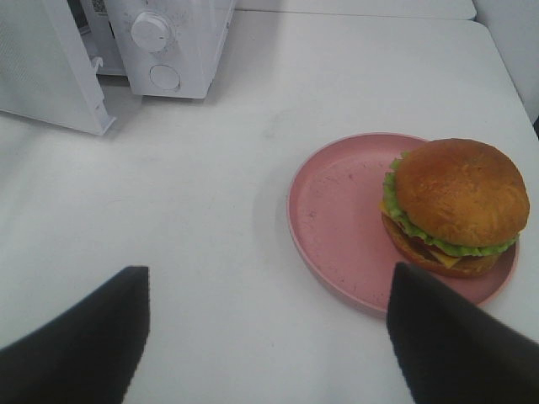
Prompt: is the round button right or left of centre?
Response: left

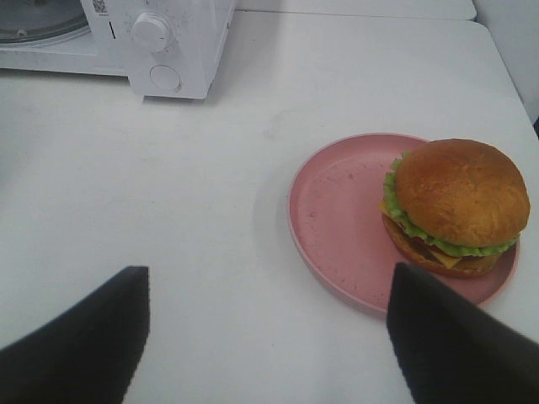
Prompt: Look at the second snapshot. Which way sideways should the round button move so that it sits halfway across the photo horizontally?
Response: right

